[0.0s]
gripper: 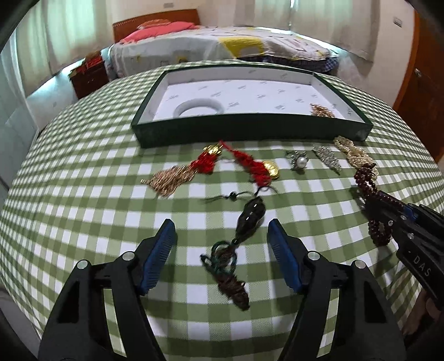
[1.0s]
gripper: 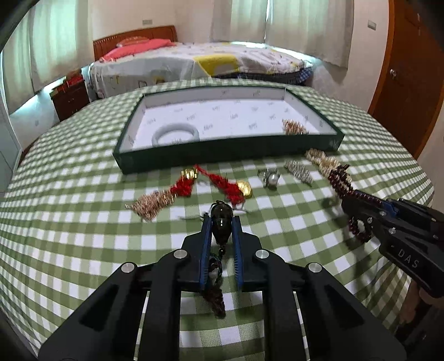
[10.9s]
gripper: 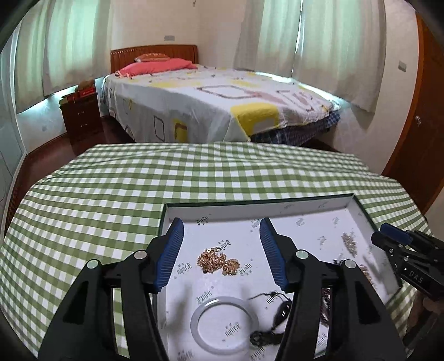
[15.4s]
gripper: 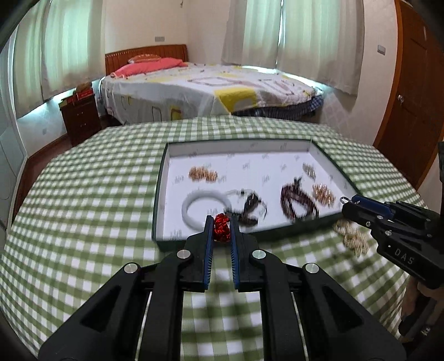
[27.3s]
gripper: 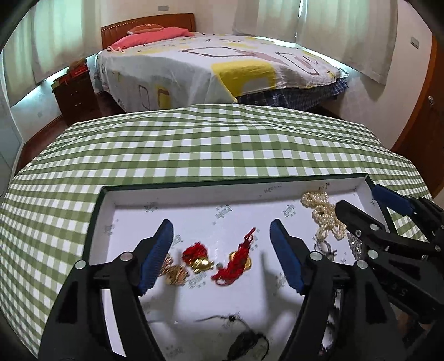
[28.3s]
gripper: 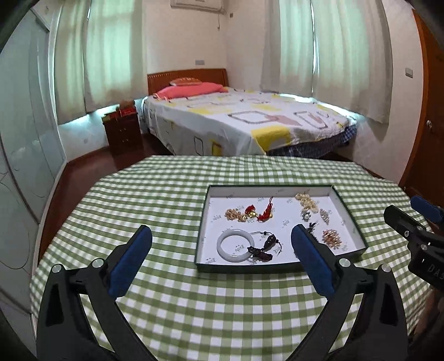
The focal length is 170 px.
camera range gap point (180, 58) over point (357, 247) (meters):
1.834
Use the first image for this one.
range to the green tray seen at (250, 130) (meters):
0.181
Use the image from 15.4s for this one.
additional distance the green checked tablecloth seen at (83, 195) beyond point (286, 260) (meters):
0.061
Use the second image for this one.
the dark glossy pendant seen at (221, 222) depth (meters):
0.120
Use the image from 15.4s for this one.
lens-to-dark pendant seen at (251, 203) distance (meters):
0.239
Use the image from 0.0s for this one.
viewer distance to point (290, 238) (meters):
0.090
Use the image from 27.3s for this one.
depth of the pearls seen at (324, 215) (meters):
0.170
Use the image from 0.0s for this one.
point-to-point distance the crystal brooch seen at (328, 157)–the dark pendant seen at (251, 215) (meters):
0.127
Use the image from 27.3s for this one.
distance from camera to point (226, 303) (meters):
0.117
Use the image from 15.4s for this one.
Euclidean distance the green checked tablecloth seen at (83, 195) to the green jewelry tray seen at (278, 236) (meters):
0.338
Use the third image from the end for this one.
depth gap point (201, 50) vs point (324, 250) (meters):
1.894
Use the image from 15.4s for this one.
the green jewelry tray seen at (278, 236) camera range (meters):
0.202
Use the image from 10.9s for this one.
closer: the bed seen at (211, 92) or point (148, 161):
point (148, 161)
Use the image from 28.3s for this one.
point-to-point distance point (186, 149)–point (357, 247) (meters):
1.071
